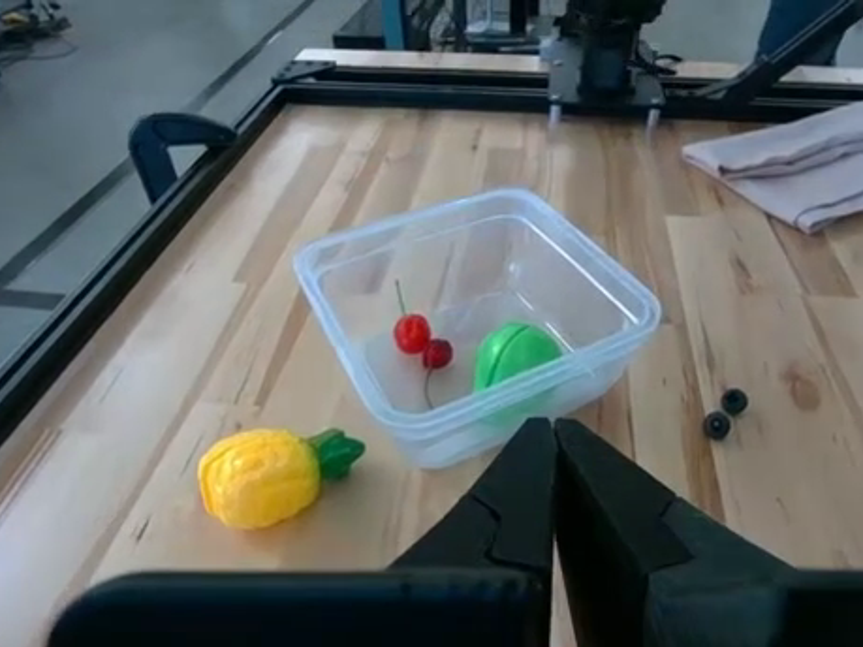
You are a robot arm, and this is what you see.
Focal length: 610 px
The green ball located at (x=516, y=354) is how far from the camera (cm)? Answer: Somewhere near 33.8 cm.
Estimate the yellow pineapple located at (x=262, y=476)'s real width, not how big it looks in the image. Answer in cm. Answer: roughly 4.5 cm
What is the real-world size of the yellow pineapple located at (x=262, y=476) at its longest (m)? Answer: I'd say 0.072 m.
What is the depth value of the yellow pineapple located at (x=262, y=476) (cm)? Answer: I'd estimate 28.9 cm.
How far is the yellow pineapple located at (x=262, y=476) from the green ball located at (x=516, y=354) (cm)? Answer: roughly 14.3 cm
